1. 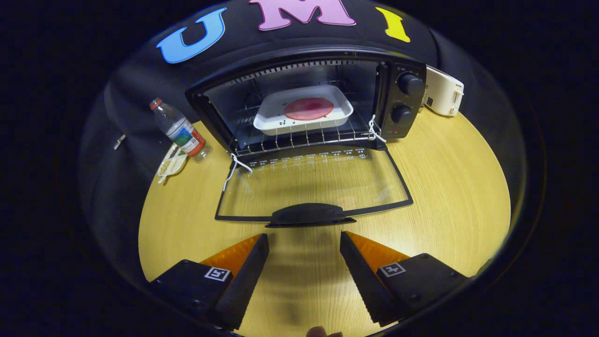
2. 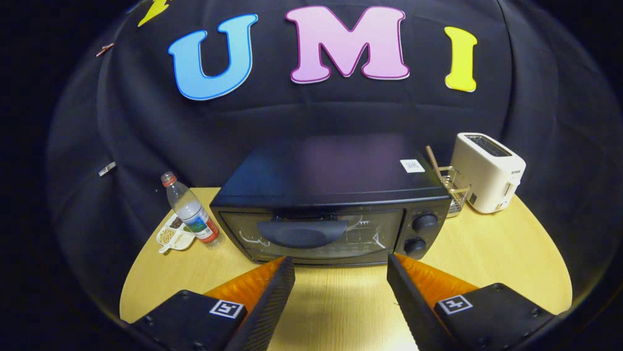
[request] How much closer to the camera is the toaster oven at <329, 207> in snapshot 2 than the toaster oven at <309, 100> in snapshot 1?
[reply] 1.6 inches.
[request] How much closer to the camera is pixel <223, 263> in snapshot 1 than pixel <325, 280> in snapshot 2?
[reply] 8.6 inches.
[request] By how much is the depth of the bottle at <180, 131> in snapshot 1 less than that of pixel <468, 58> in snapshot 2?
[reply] 9.1 inches.
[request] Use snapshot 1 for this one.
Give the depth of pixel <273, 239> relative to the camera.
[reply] 7.8 inches.
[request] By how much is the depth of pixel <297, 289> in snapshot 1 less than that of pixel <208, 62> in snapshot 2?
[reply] 14.5 inches.
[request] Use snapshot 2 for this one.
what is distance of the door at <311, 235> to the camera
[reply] 8.9 inches.
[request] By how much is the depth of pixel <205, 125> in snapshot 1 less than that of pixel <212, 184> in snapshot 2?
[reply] 23.2 inches.
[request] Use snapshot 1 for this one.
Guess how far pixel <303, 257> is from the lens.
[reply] 7.0 inches.
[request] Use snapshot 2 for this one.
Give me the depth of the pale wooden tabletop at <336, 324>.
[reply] 8.8 inches.
